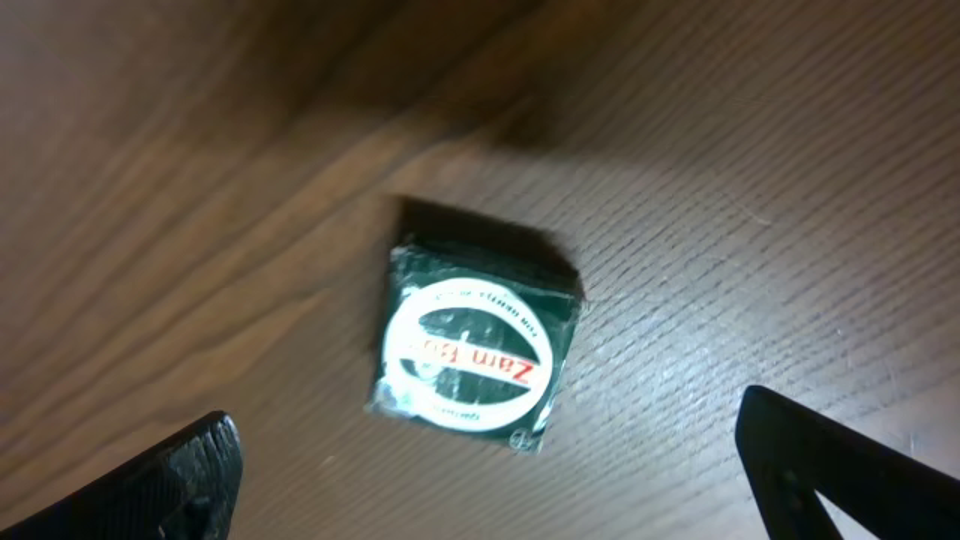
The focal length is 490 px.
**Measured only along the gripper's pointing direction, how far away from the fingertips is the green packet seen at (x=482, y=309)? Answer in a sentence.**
The remaining forward travel before the fingers are even with the green packet seen at (x=482, y=309) is 64 mm.

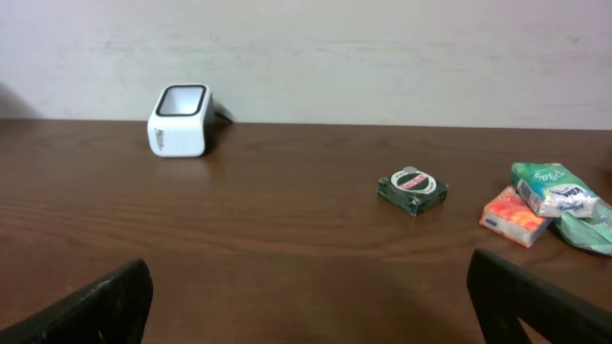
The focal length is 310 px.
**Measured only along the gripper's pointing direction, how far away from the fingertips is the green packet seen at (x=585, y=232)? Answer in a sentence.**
The remaining forward travel before the fingers are even with the green packet seen at (x=585, y=232) is 191 mm.

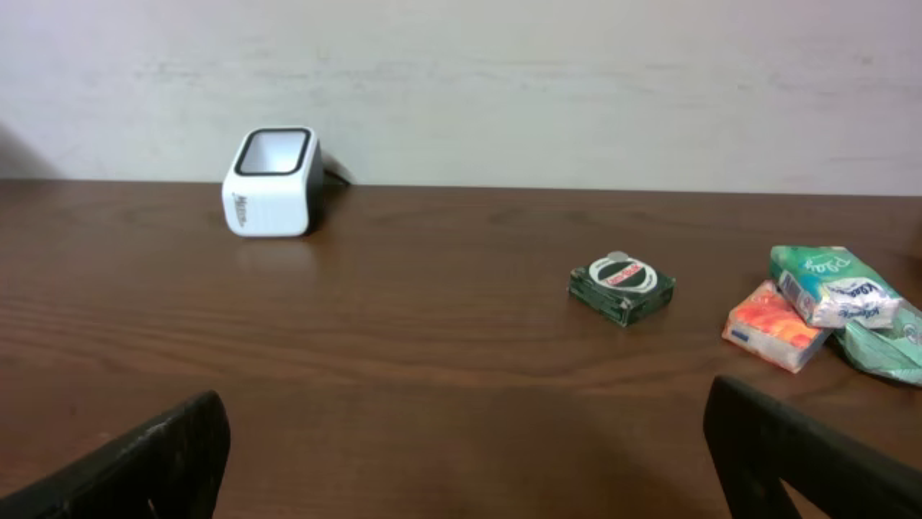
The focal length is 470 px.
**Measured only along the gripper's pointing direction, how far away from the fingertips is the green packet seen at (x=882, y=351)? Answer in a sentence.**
The remaining forward travel before the fingers are even with the green packet seen at (x=882, y=351) is 191 mm.

